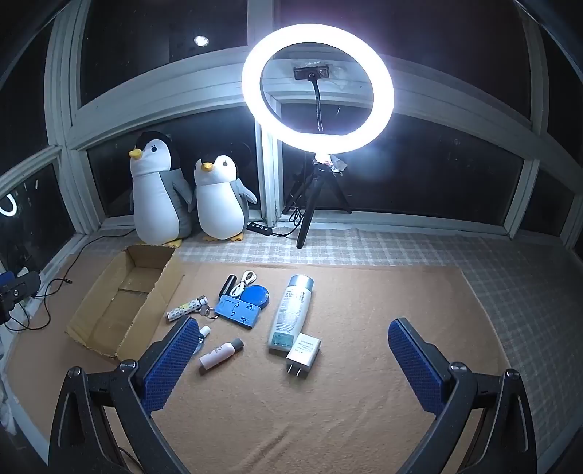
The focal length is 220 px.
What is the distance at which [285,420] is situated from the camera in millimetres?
233

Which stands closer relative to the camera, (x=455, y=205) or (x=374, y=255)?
(x=374, y=255)

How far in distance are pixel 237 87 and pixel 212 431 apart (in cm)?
60.0

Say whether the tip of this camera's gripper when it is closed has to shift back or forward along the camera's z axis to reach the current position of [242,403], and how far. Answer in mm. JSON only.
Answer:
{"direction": "forward", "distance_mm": 121}

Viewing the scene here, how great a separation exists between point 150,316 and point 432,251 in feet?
2.115

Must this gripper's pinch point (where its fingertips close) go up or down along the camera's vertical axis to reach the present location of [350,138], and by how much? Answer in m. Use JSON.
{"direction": "up", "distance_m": 0.244}

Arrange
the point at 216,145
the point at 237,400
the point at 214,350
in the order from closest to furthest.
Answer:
the point at 237,400 → the point at 214,350 → the point at 216,145

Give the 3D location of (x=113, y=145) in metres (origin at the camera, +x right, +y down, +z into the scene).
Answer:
(-0.562, -0.344, 0.482)

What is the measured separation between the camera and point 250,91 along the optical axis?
1.046ft

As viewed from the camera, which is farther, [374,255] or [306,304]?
[374,255]

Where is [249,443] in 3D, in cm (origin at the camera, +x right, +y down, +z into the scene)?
(-5.4, 23.6, 20.5)

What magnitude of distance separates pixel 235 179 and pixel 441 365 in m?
0.504

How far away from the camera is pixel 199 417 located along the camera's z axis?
227 millimetres

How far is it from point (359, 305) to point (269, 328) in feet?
0.535

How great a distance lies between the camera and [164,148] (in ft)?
1.418

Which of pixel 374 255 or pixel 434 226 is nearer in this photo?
pixel 374 255

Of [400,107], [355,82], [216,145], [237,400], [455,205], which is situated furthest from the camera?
[455,205]

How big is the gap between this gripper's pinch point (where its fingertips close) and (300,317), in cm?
22.3

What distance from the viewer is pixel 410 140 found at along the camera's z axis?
47.3cm

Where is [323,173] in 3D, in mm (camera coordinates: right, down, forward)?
(66, -172, 458)

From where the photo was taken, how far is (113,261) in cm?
38.9

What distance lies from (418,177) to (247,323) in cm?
56.5

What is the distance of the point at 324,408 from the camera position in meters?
0.246

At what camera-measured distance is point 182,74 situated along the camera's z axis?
1.108ft

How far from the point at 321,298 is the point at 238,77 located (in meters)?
0.479

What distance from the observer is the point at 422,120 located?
0.431 meters

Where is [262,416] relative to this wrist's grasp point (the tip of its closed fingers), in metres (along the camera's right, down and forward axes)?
(-0.040, 0.174, 0.107)
